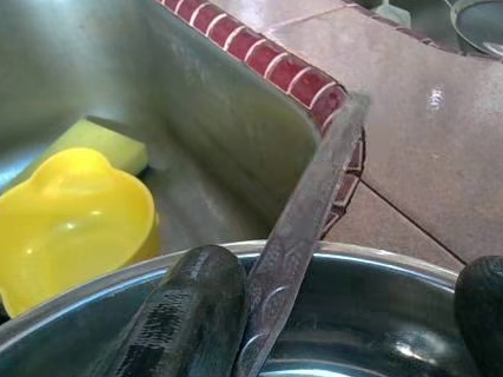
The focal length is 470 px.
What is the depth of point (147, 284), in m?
0.108
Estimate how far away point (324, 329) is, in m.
0.125
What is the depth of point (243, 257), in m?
0.109
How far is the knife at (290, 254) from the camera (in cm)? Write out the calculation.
Physical size ≈ 1.1 cm
Endpoints: (266, 244), (308, 261)
Apparent size = √((308 - 266)² + (261 - 244)²) = 45 px
Depth = focal length · physical size / apparent size = 470 · 1.1 / 45 = 11.5 cm
